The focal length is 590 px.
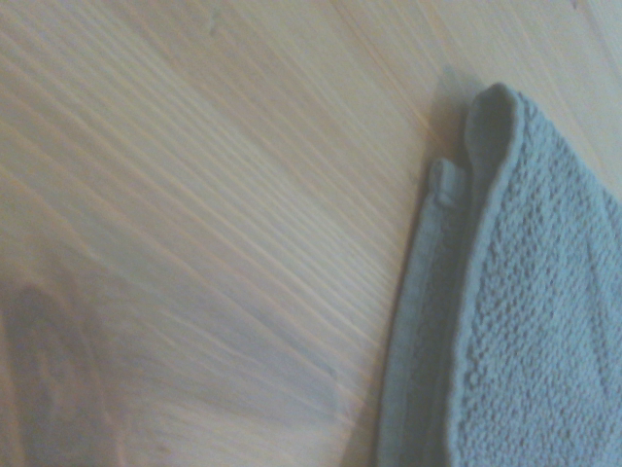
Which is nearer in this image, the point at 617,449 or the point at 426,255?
the point at 426,255

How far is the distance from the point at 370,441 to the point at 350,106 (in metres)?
0.100

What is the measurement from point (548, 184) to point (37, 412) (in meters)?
0.181

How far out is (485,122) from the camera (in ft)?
0.687

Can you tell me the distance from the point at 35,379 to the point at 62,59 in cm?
6.3

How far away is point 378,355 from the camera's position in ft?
0.593

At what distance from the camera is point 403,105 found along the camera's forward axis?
19.3 cm

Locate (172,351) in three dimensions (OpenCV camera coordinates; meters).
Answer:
(-0.031, 0.025, 0.133)

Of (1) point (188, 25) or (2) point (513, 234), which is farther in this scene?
(2) point (513, 234)

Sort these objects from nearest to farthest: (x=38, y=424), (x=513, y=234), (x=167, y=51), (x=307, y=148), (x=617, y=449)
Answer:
1. (x=38, y=424)
2. (x=167, y=51)
3. (x=307, y=148)
4. (x=513, y=234)
5. (x=617, y=449)

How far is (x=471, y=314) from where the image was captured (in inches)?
7.36

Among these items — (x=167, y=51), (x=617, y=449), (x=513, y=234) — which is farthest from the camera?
(x=617, y=449)

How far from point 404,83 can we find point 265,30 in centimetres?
5.8

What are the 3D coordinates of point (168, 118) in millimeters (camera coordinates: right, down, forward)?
(-32, -28, 134)

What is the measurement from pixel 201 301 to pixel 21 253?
4.1 cm

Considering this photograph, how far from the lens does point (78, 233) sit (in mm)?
119

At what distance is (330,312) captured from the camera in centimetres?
16.7

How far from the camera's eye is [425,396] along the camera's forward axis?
7.18 inches

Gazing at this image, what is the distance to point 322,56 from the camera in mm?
168

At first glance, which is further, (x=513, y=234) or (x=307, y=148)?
(x=513, y=234)

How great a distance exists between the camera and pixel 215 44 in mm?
144

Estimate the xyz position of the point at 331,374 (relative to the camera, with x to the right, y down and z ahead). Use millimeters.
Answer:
(7, 38, 167)

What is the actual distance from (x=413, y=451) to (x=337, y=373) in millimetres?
36
